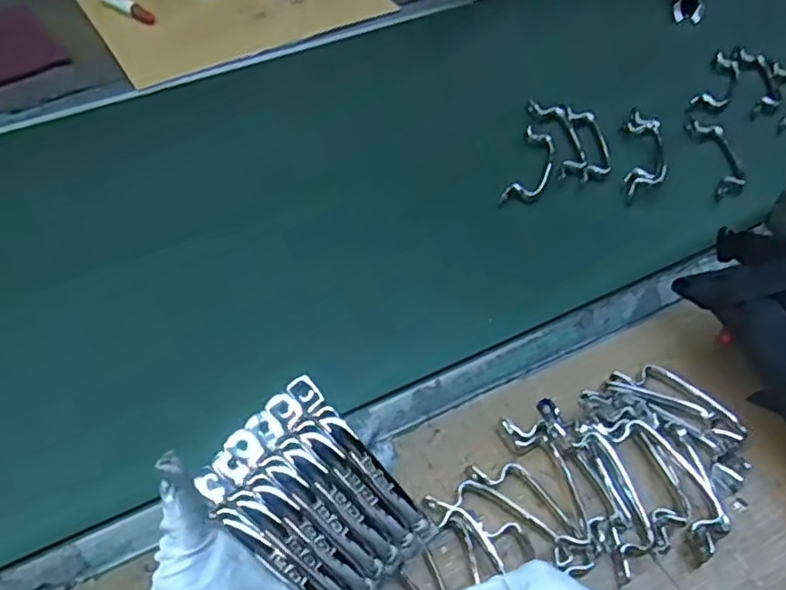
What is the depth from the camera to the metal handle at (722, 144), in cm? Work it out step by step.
Opposite edges: (687, 113), (724, 199)
Real size parallel to the image plane: about 10.4 cm
Size in pixels = sqrt((724 - 687)^2 + (199 - 113)^2) = 94 px
Focal length: about 660 px
Distance from the camera = focal length * real size / size in pixels = 660 * 10.4 / 94 = 73.0 cm
